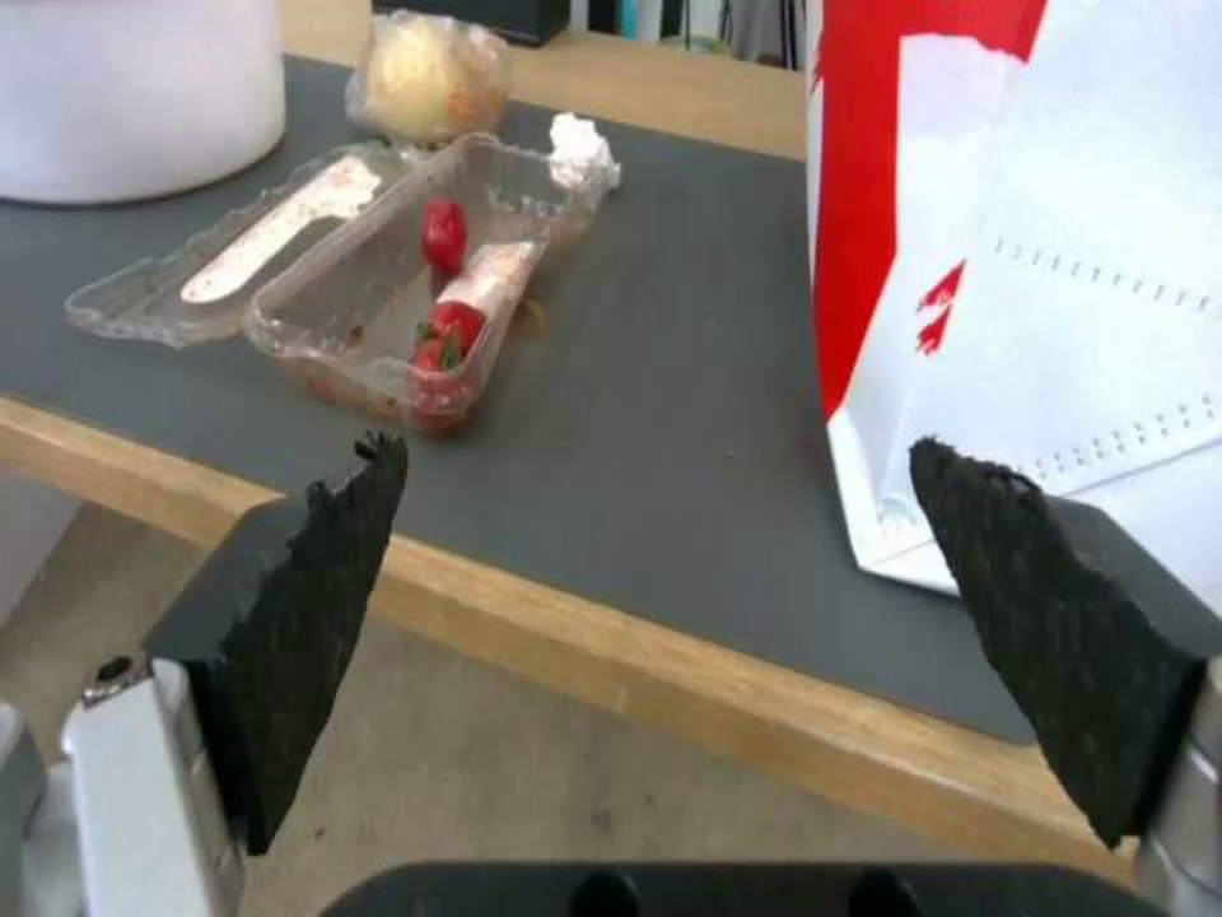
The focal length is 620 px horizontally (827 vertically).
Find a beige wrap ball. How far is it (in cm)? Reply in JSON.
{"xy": [427, 80], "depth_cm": 42.5}
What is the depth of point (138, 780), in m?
0.066
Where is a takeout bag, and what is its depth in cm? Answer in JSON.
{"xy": [1018, 255], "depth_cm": 17.5}
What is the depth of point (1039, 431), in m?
0.189
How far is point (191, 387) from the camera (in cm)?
26.4
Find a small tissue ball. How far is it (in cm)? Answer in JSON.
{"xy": [582, 147], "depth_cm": 41.3}
